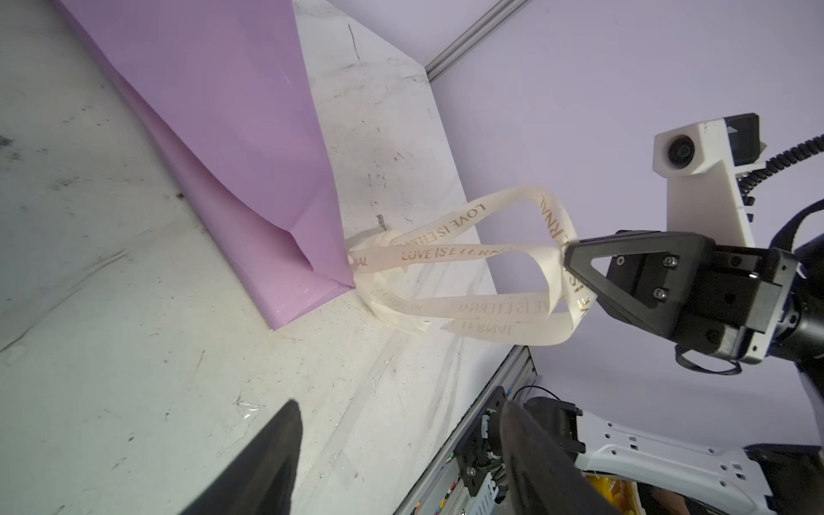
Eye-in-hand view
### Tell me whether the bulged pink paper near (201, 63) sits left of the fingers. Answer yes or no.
yes

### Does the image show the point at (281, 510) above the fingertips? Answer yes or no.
No.

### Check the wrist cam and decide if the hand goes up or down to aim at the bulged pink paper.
The gripper should go up.

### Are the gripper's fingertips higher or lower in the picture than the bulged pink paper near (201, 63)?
The gripper's fingertips are lower in the picture.

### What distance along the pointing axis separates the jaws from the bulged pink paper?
21.9 cm ahead.

